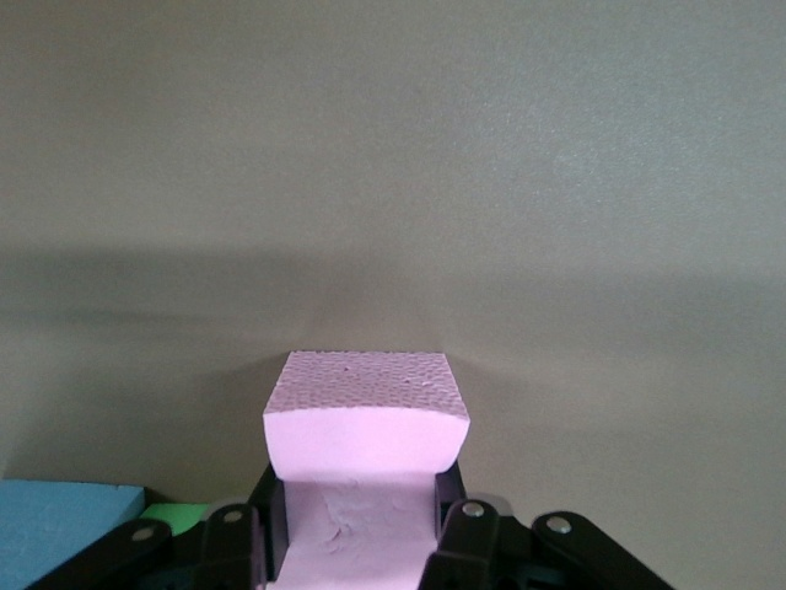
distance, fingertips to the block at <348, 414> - 4.3 cm
